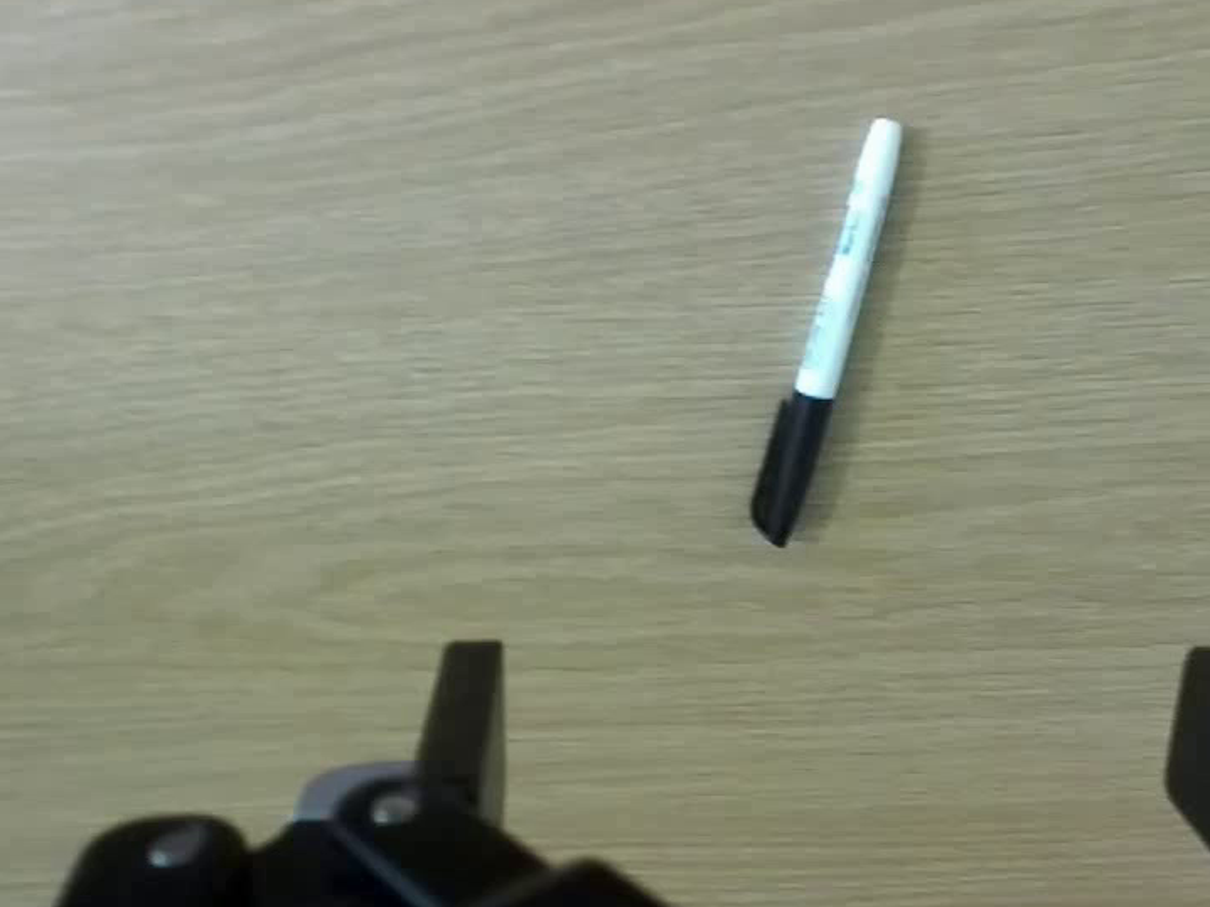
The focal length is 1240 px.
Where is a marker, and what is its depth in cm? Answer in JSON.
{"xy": [835, 331], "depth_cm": 39.3}
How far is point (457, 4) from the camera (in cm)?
36.9
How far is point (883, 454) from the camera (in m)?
0.418
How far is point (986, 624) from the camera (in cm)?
43.9
